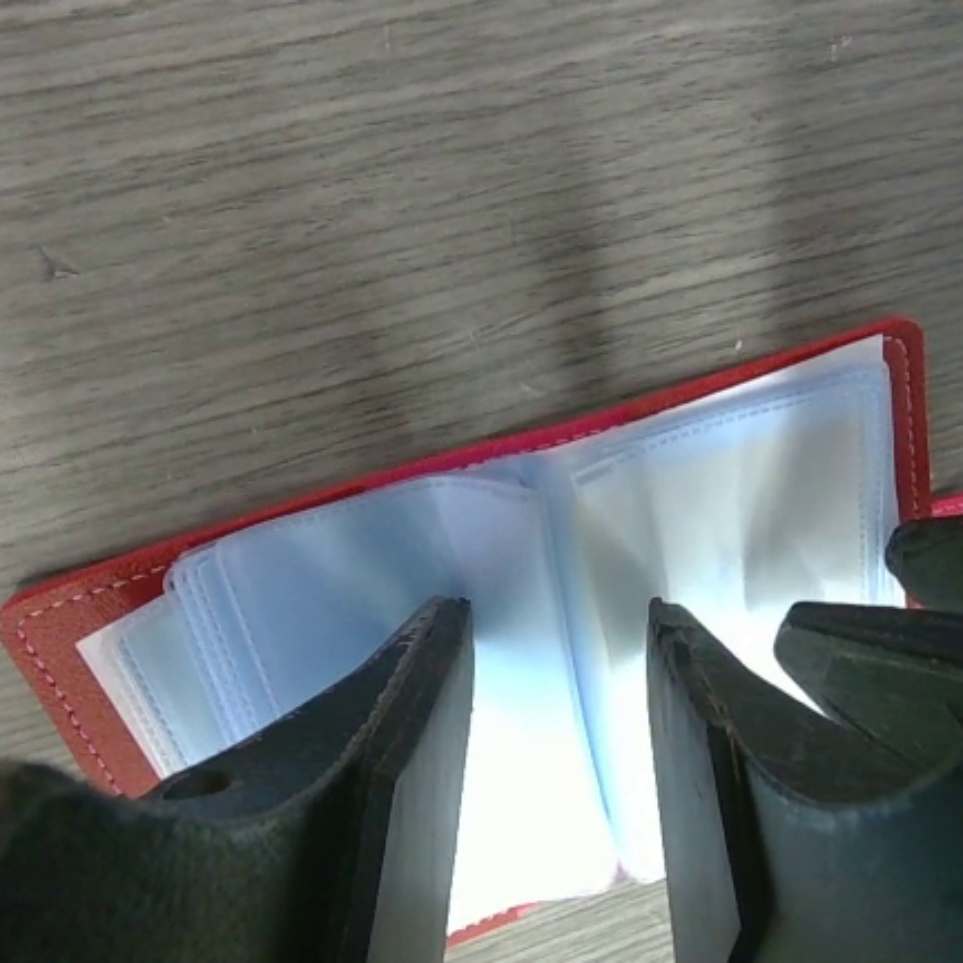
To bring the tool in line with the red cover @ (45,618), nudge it left.
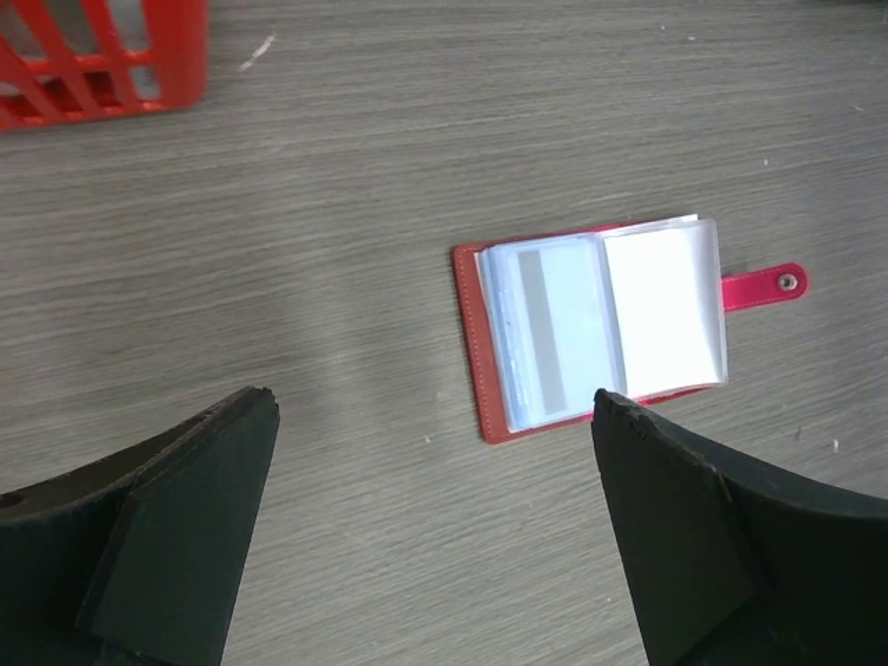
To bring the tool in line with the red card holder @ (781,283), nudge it right.
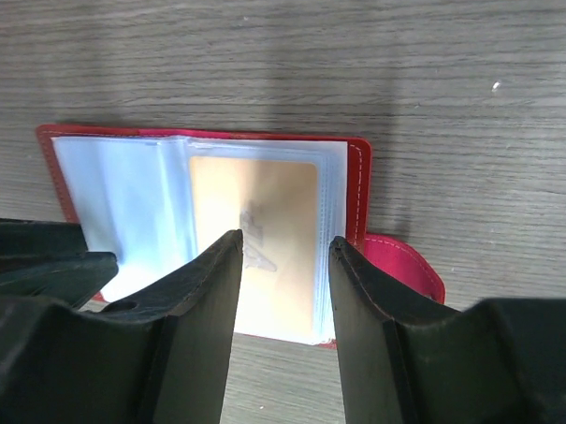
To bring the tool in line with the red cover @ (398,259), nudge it right.
